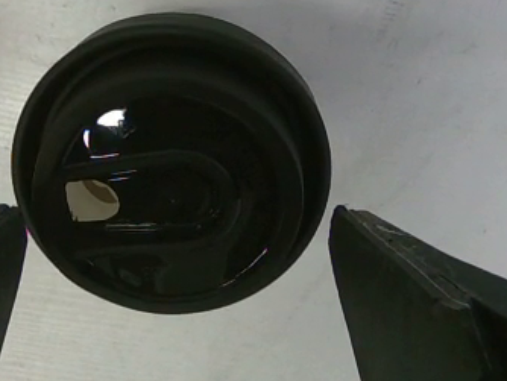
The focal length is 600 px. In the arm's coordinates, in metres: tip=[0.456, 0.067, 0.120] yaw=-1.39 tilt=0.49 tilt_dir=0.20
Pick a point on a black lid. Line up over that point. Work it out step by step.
Black lid: at (172, 146)
Spot straight below the gripper: (166, 174)
Gap right in the picture ~ 0.001 m
Gap up in the picture ~ 0.008 m
Picture right, in the arm's axes = (cos(yaw), sin(yaw)) = (cos(-1.39), sin(-1.39)) = (0.180, -0.984)
Picture up, in the arm's axes = (-sin(yaw), cos(yaw)) = (0.984, 0.180)
Move = gap right * picture right + gap up * picture up = 0.001 * (0.180, -0.984) + 0.008 * (0.984, 0.180) = (0.008, 0.000) m
Target = tip + move = (0.456, 0.067) + (0.008, 0.000) = (0.464, 0.067) m
Distance to move = sqrt(0.008**2 + 0.000**2) = 0.008 m
Lined up before moving (within 0.02 m)? 0.008 < 0.02, so yes
